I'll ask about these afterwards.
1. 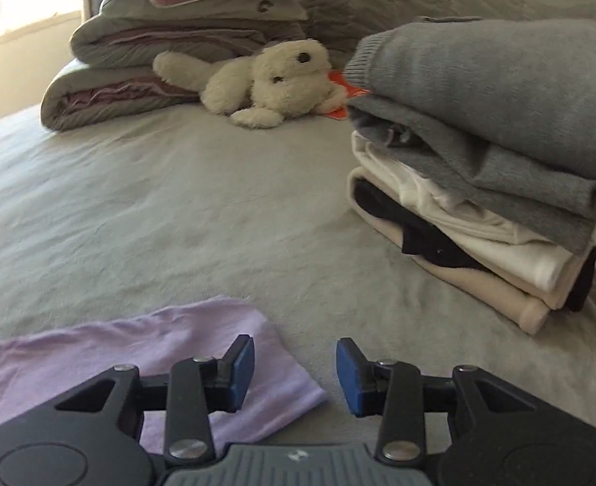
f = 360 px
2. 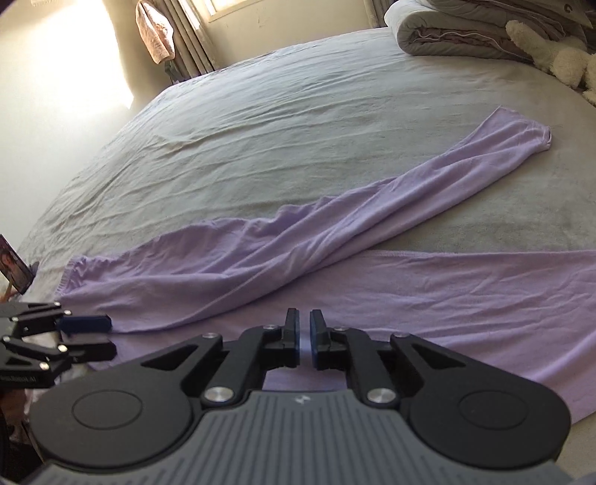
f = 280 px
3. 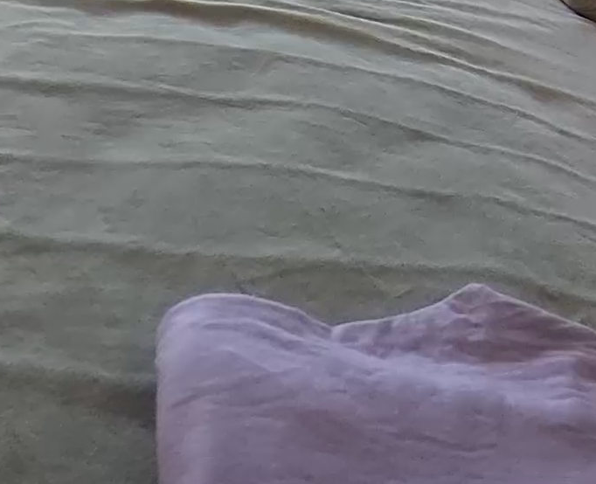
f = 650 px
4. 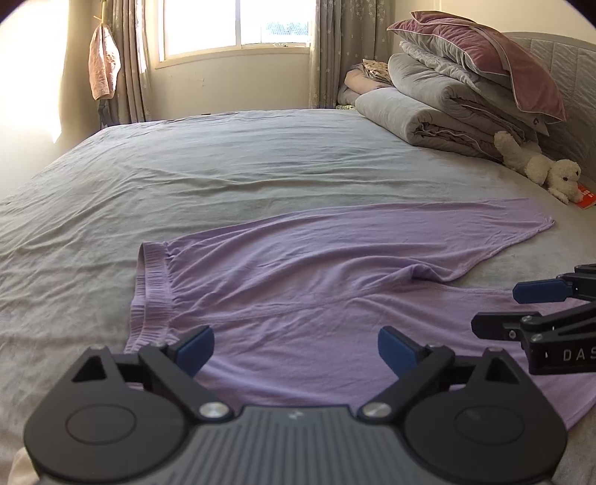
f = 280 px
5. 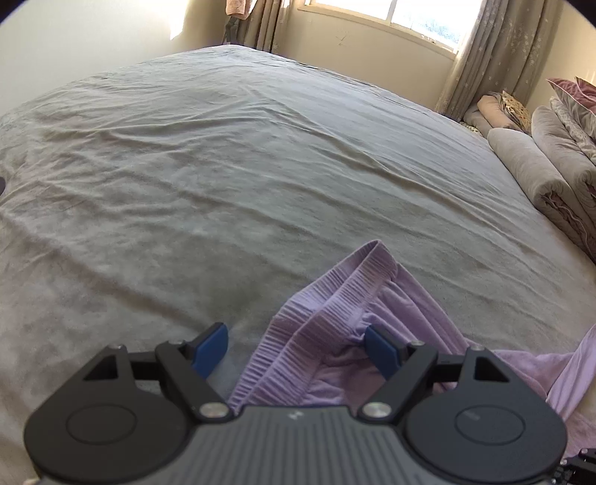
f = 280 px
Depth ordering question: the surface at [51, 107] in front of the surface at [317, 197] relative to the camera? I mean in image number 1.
nope

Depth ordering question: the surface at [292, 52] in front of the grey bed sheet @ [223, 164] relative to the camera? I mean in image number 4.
nope

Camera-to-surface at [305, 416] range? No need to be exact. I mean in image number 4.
Close to 59 millimetres.

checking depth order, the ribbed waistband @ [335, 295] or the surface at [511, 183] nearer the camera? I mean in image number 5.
I'd say the ribbed waistband @ [335, 295].

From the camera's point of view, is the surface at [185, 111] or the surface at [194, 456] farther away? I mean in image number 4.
The surface at [185, 111] sits farther back.

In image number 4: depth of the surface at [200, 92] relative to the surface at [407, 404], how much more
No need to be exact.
It's 1933 millimetres farther away.

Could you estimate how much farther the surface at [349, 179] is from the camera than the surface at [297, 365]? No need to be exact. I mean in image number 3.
Roughly 123 millimetres.

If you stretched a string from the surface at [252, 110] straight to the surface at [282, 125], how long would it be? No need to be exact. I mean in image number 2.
Best guess: 150 millimetres.

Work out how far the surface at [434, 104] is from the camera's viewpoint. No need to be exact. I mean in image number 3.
Close to 400 millimetres.

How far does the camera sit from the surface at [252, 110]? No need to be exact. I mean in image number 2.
Maybe 518 millimetres.

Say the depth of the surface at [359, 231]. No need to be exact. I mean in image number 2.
About 209 millimetres.

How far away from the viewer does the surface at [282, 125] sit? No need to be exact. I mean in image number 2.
Around 416 millimetres.

